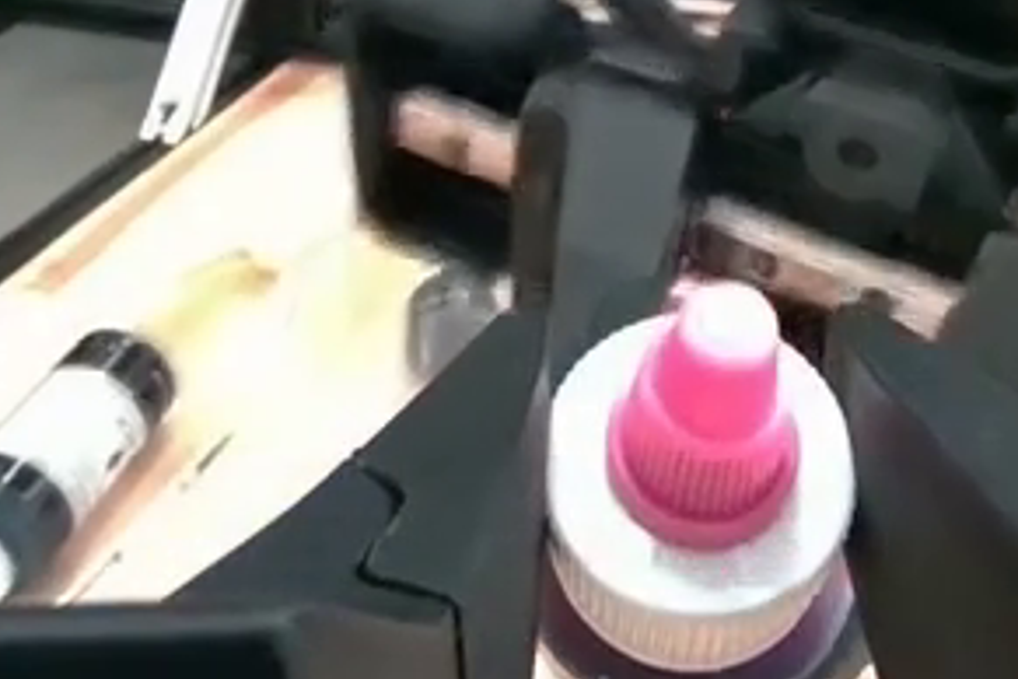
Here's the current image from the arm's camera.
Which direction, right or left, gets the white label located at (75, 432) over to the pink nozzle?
right

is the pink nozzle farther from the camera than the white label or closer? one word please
closer

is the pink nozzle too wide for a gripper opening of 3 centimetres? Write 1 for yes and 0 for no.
0

